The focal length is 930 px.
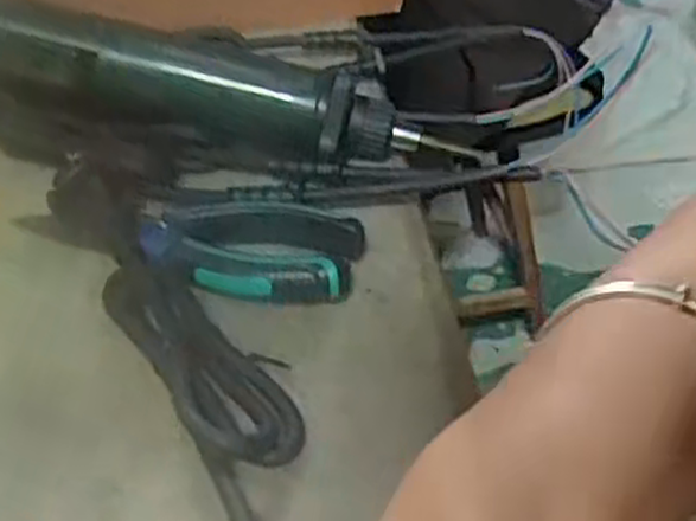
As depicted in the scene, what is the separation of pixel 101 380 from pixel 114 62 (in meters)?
0.158

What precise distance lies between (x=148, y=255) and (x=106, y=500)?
0.108m

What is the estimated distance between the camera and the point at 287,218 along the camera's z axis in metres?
0.397

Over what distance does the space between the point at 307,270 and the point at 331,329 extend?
0.025 m

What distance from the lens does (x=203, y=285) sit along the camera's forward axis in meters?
0.375

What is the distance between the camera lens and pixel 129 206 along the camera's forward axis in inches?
15.59

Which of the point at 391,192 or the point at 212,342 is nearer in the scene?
the point at 212,342

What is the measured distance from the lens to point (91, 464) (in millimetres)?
318

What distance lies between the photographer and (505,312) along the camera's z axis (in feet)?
4.731

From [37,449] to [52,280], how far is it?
0.093 m

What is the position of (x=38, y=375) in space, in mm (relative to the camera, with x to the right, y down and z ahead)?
(-119, 44, 351)

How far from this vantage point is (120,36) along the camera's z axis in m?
0.432

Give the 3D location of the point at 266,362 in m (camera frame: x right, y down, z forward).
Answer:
(-0.031, 0.038, 0.347)

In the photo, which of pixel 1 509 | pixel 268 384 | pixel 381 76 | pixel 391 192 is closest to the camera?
pixel 1 509

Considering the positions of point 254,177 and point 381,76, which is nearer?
point 254,177

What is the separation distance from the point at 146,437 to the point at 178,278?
2.79 inches

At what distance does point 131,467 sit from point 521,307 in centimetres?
117.9

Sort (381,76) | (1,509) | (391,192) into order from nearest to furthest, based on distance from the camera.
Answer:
1. (1,509)
2. (391,192)
3. (381,76)

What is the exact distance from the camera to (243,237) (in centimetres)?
40.4

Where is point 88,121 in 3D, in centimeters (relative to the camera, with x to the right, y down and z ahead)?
(-12.7, -6.8, 45.0)

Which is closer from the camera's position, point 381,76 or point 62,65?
point 62,65

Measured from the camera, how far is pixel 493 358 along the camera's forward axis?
152.8 centimetres

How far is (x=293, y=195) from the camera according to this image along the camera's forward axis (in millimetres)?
410
